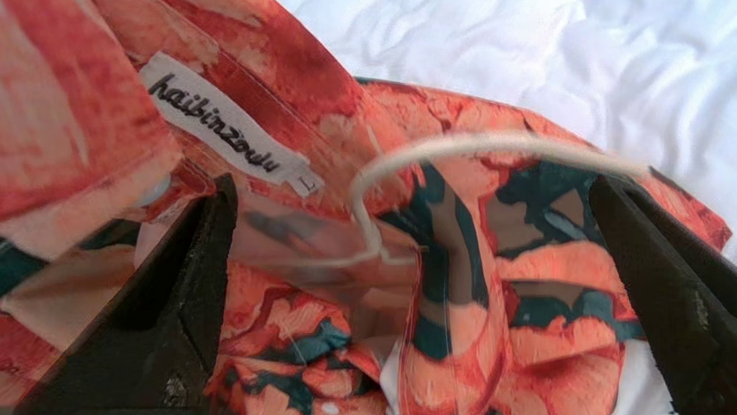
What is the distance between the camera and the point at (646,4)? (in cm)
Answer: 34.6 centimeters
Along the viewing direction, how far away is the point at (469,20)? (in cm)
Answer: 40.9 centimeters
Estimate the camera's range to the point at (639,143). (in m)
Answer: 0.335 meters
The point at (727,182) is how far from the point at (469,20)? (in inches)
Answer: 9.6 inches
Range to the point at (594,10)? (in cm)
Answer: 36.6 centimeters
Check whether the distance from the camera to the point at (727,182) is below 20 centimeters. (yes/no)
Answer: no
